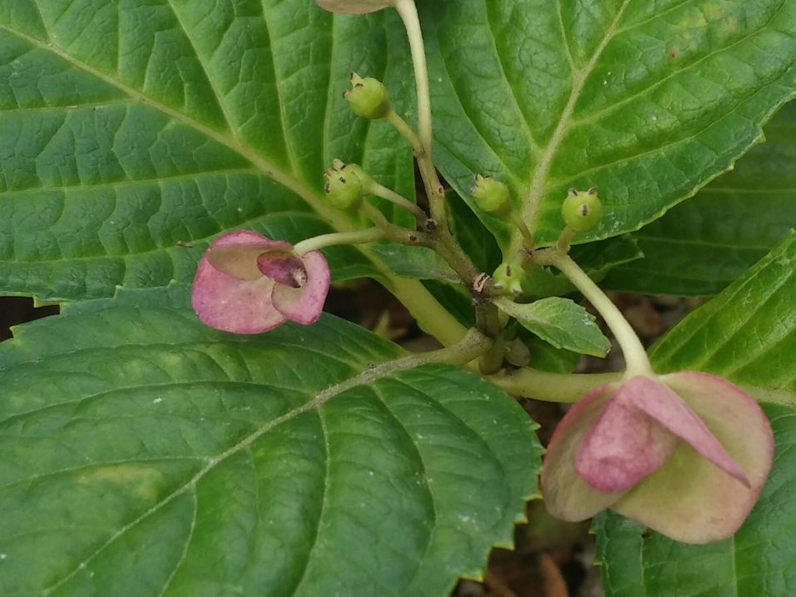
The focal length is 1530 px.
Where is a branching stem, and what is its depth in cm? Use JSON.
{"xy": [603, 309], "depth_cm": 21.6}
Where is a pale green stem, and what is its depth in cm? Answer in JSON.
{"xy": [422, 107], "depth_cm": 23.3}
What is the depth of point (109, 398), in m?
0.221
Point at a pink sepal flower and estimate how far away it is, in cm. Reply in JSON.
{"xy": [662, 455], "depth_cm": 20.3}
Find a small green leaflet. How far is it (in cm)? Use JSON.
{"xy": [559, 323], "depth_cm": 22.7}
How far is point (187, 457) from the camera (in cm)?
21.7
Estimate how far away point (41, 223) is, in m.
0.252
